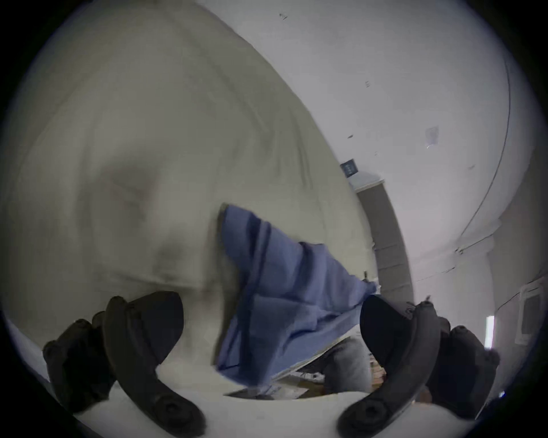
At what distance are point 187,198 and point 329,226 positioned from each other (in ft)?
1.052

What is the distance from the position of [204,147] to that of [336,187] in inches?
22.18

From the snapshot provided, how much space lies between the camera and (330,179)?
0.547 m

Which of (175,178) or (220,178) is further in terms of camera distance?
(220,178)

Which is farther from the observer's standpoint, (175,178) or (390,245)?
(390,245)

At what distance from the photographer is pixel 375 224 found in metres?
1.196

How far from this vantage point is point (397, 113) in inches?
31.86

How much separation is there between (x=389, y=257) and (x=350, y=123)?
41.27 inches

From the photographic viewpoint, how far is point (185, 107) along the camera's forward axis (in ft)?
0.389

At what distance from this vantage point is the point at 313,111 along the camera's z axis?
0.933 m

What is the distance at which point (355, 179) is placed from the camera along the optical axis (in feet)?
4.710

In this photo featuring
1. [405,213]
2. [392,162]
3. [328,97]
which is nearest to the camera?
[328,97]

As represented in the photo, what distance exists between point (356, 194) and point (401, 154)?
2.023 feet

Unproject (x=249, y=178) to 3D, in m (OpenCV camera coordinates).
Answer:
(-0.027, -0.046, 0.173)

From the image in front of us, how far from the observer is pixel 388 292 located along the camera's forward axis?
0.902 m

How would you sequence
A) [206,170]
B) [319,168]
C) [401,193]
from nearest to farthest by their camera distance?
[206,170] → [319,168] → [401,193]

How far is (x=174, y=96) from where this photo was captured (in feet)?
0.354

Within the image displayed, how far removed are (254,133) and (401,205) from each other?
2.270 m

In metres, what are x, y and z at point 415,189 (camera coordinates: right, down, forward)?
(1.681, -0.364, 1.431)

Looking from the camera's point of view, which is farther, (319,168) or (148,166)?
(319,168)

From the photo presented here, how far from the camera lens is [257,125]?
0.218 meters

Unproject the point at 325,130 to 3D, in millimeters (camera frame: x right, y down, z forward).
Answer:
(384, -665, 1052)

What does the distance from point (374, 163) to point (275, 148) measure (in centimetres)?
141.9
